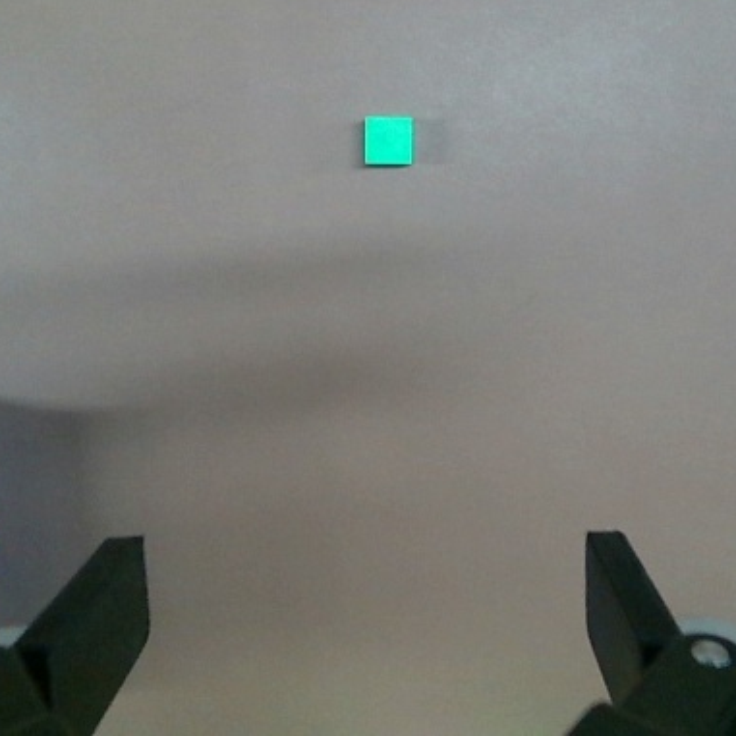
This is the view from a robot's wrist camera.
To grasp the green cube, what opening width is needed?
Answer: 38mm
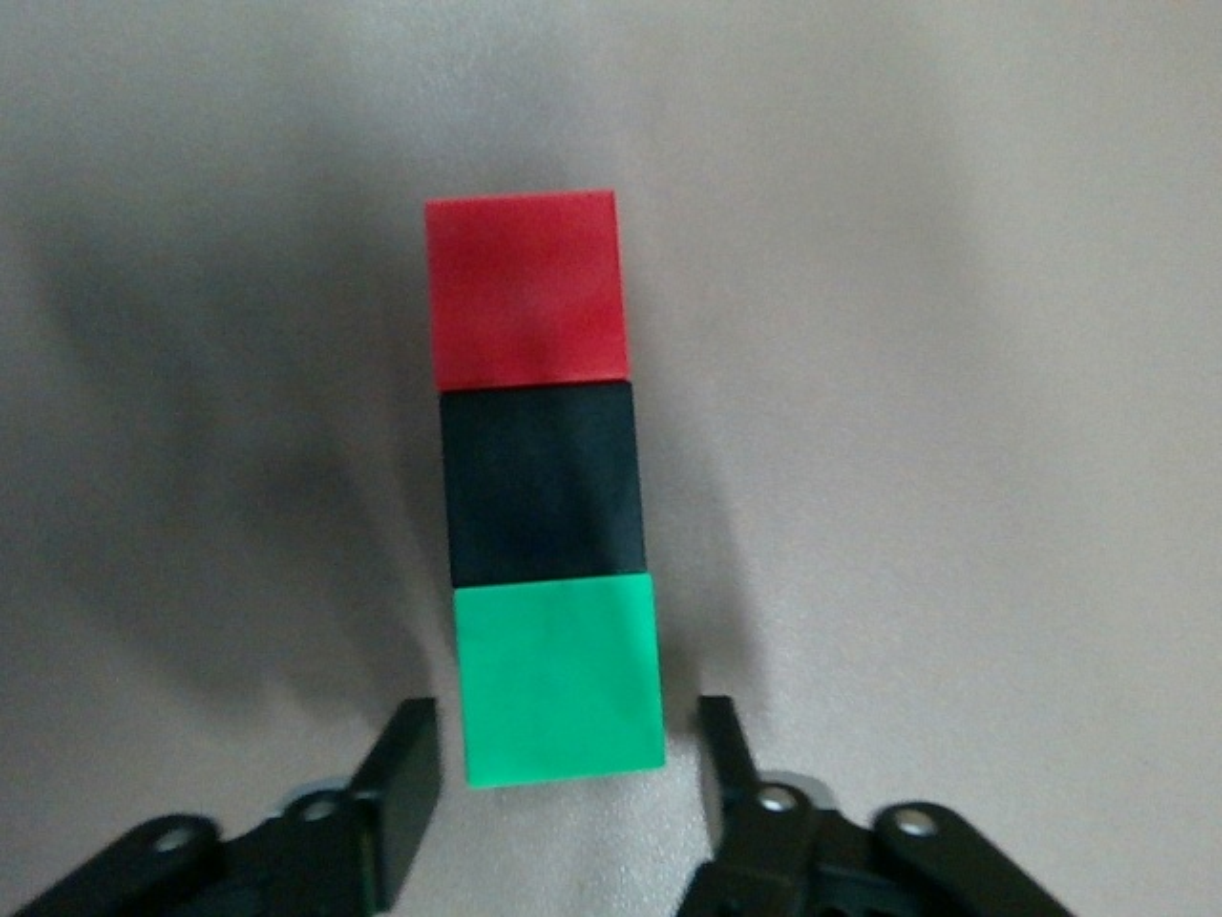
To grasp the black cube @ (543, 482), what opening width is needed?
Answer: 33mm
